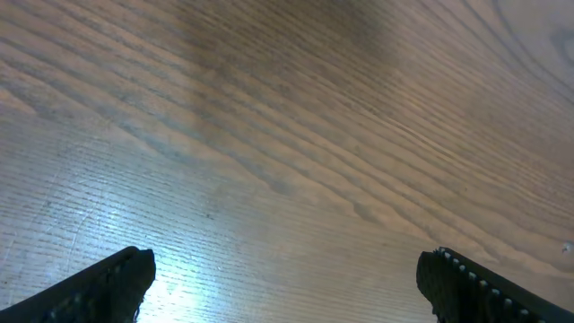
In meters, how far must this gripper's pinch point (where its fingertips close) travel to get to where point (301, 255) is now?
0.166

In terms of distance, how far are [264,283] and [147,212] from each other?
112mm

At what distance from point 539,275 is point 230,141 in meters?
0.410

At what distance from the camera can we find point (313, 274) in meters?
0.260

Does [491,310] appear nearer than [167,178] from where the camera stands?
Yes

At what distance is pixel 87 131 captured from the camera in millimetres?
191

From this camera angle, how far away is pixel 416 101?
0.263m

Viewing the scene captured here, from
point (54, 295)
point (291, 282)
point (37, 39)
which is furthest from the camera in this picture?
point (291, 282)

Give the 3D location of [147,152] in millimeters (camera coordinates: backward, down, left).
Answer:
(-204, -7, 100)

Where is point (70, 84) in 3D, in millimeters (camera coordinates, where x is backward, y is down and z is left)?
(-184, -49, 140)

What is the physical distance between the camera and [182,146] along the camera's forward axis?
0.210 meters

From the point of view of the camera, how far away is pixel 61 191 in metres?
0.192

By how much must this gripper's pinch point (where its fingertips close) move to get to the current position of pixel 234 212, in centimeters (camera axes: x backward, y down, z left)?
(-13.4, 0.6, 4.2)

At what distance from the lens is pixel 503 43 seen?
0.926ft

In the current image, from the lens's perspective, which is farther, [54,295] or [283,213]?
[283,213]

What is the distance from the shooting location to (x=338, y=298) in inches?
10.73

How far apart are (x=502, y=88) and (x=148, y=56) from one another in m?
0.325

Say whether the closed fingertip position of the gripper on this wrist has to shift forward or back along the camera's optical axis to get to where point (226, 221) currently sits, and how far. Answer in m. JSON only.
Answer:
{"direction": "forward", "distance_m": 0.134}

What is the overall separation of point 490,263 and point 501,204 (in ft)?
0.228

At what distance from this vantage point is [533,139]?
31.6 cm

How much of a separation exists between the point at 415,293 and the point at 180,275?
0.233 m

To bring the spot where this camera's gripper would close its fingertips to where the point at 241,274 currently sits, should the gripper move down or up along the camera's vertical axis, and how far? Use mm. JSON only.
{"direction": "down", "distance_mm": 59}

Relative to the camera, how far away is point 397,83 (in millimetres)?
254

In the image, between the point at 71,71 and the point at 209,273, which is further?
the point at 209,273

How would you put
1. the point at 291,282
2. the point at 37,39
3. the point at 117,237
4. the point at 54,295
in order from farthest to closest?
the point at 291,282, the point at 117,237, the point at 37,39, the point at 54,295

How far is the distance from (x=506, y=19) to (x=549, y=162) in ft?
0.563

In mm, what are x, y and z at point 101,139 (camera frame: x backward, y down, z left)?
(-194, -15, 126)
